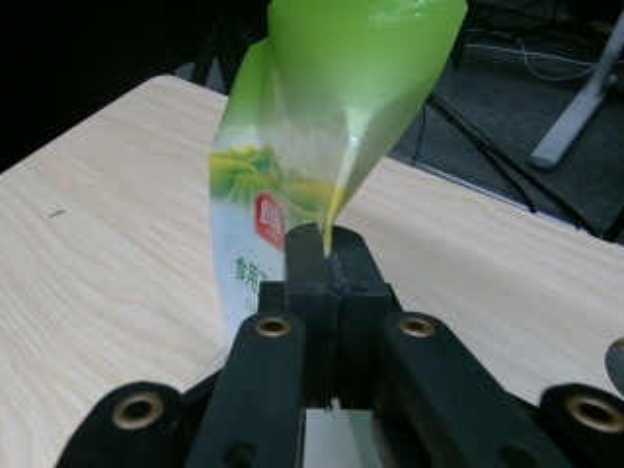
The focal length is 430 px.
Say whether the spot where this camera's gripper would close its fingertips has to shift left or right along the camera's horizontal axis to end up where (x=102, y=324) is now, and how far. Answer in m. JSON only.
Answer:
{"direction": "left", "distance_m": 0.152}

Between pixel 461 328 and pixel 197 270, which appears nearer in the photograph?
pixel 461 328

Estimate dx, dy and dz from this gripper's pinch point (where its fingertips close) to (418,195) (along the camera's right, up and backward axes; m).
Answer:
(0.085, 0.037, -0.240)

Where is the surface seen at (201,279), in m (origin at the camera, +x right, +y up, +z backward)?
(-0.083, -0.034, -0.314)

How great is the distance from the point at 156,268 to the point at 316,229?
9.64 inches

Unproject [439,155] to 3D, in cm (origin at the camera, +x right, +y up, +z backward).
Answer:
(38.1, 23.7, -130.2)

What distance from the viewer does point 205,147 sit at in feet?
1.37

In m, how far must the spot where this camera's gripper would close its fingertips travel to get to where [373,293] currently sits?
0.04

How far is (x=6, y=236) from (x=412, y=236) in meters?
0.35

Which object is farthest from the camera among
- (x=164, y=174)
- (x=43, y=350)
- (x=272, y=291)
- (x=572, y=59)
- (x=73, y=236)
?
(x=572, y=59)

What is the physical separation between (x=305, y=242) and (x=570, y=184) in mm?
1288

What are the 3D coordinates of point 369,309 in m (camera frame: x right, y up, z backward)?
(0.011, -0.014, -0.080)

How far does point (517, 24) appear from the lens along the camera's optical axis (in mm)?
1725

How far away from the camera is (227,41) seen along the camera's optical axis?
135.7 cm

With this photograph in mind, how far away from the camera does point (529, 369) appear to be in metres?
0.26

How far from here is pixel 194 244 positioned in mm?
337

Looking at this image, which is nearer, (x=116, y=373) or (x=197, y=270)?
(x=116, y=373)

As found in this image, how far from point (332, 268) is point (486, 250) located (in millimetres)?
253

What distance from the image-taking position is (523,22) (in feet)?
5.66

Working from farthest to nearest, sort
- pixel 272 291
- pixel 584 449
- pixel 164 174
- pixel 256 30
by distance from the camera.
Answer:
1. pixel 256 30
2. pixel 164 174
3. pixel 272 291
4. pixel 584 449

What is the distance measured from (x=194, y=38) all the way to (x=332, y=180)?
1484mm

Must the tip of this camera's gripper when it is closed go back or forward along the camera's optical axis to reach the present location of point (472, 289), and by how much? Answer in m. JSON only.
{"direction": "forward", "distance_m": 0.183}

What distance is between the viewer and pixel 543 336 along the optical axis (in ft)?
0.89

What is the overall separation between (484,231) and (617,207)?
1.02m

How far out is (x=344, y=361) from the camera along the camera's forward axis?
0.08 meters

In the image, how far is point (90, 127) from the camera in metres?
0.46

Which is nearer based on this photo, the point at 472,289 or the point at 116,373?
the point at 116,373
